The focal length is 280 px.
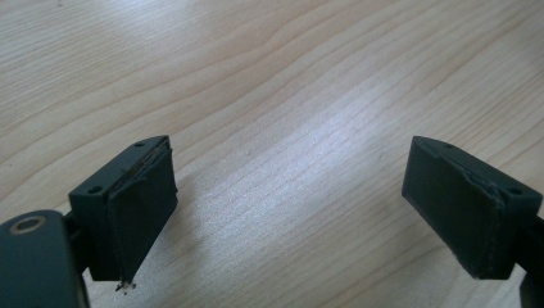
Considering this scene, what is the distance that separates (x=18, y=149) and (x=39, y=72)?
0.04m

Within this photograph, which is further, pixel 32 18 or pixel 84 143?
pixel 32 18

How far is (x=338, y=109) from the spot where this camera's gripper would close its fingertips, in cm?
3.5

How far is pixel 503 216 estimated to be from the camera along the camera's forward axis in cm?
6.0

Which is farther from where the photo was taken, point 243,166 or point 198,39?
point 198,39

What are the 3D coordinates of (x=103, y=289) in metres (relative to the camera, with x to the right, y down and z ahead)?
(-0.056, 0.046, 0.092)

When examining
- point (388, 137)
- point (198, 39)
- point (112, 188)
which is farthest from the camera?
point (198, 39)

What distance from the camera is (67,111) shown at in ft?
0.40

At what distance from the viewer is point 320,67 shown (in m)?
0.14

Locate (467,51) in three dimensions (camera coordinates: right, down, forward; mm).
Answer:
(102, -52, 142)

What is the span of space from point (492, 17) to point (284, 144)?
0.471 ft

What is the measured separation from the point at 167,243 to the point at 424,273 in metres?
0.09

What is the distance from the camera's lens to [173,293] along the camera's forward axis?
0.303 feet

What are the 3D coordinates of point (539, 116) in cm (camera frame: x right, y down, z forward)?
(12.2, -1.7, 12.6)

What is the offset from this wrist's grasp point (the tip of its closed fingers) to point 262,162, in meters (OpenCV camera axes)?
(-0.014, -0.003, 0.001)

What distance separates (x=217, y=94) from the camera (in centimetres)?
12.7

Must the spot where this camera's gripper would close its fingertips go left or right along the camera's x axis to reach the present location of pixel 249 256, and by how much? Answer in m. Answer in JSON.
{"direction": "left", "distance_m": 0.018}

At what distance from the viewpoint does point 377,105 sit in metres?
0.13

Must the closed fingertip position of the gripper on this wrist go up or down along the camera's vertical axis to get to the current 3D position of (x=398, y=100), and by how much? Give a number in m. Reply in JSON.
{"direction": "up", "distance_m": 0.031}

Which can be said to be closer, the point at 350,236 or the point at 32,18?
the point at 350,236

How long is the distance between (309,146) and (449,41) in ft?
0.33

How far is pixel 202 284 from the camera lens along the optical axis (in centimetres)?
9.4

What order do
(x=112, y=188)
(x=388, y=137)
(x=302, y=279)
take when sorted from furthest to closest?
(x=388, y=137) > (x=302, y=279) > (x=112, y=188)

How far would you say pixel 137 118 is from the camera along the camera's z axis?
0.395 ft

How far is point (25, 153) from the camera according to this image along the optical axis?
11.2cm

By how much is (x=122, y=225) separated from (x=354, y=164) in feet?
0.28

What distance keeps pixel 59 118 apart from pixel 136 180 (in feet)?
0.25
